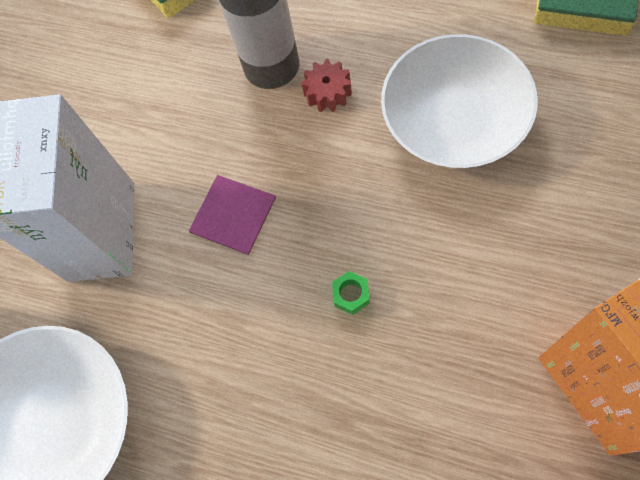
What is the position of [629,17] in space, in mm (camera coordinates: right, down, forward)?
(302, -217, 658)

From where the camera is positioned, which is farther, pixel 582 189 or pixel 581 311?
pixel 582 189

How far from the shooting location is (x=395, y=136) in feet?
2.058

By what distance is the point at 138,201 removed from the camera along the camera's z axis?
670 millimetres

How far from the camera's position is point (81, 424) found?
1.951 ft

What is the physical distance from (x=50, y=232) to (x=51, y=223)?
19mm

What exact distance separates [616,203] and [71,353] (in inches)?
20.25

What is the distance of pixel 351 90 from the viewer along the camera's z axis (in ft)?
2.244

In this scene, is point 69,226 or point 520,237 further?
point 520,237

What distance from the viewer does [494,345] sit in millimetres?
588

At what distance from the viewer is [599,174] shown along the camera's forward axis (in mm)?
634

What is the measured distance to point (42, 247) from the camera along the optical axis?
1.834 ft

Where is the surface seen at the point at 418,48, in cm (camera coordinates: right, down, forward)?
(9.6, -18.7, 66.0)

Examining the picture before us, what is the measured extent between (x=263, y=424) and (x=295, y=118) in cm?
30.2

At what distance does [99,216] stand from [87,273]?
7.7 centimetres

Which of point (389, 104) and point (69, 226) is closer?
point (69, 226)

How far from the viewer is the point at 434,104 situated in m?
0.672
